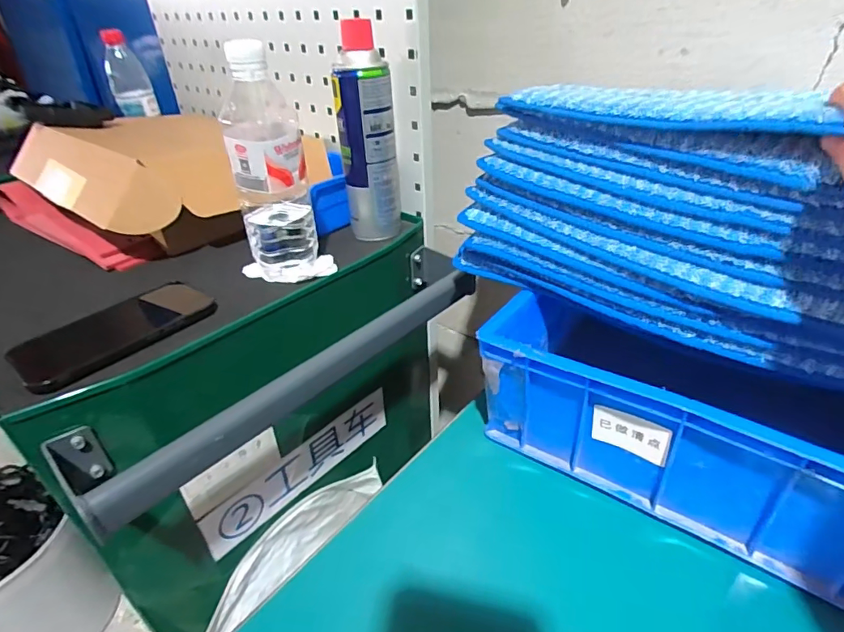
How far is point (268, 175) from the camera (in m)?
0.445
